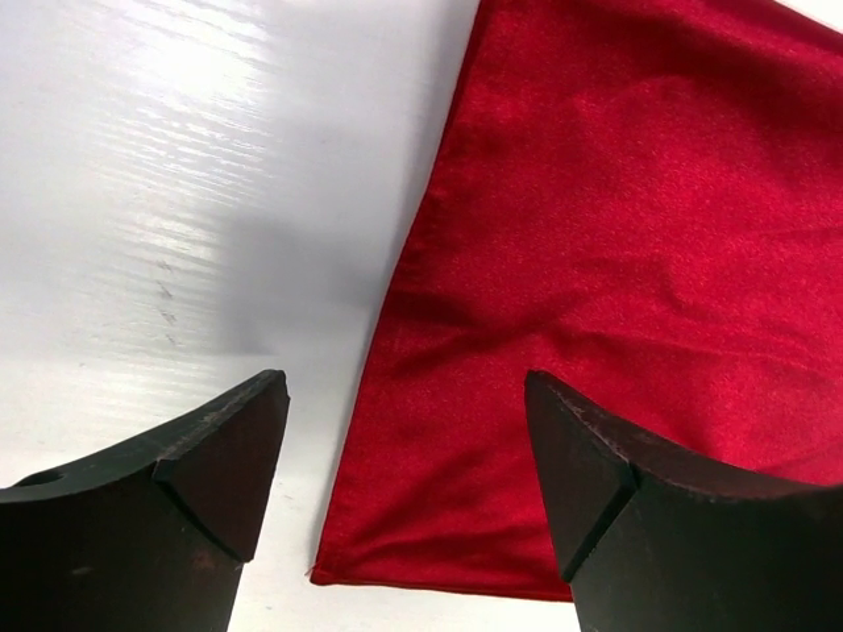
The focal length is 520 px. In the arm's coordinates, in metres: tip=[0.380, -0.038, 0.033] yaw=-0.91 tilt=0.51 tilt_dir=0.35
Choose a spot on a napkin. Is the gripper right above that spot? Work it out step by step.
Napkin: pixel (632, 237)
Going straight down, the gripper lands at: (395, 345)
Error right in the image ≈ 0.078 m
Error up in the image ≈ 0.033 m
Image right, in the arm's axes = (cos(yaw), sin(yaw)) = (cos(-0.91), sin(-0.91)) = (0.614, -0.790)
Image up, in the arm's axes = (-sin(yaw), cos(yaw)) = (0.790, 0.614)
Move = error right × image right + error up × image up = 0.078 × (0.614, -0.790) + 0.033 × (0.790, 0.614) = (0.074, -0.041) m
New position = tip + move = (0.380, -0.038) + (0.074, -0.041) = (0.454, -0.079) m
Length of the move = √(0.074² + (-0.041)²) = 0.085 m
Lined up (within 0.02 m)? 0.085 ≥ 0.02, so no
